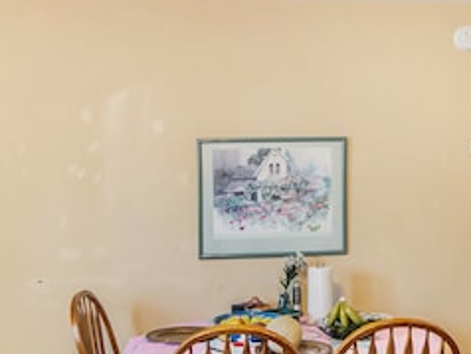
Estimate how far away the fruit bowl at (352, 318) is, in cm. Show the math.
Edges: (337, 301), (381, 319)
True size ~ 21.2 cm
Size in the image = sqrt((381 - 337)**2 + (319 - 301)**2) = 48 px
Focal length ~ 620 px
Distance from the camera = focal length * true size / size in the image = 620 * 21.2 / 48 = 273.8 cm
